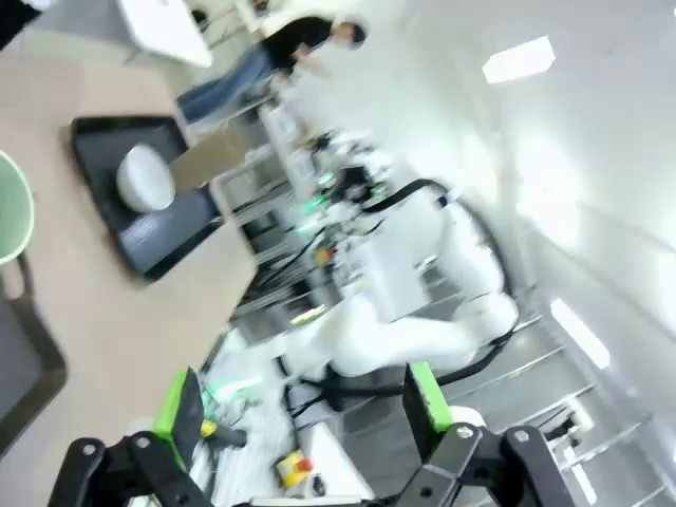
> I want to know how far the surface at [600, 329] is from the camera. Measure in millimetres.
approximately 2636 mm
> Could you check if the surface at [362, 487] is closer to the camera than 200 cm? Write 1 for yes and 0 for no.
1
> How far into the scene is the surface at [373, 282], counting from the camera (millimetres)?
approximately 2627 mm
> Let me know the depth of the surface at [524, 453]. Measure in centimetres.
approximately 8.3 cm
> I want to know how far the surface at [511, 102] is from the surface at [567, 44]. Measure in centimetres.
approximately 112.4 cm
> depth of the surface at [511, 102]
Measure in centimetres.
approximately 289.5 cm
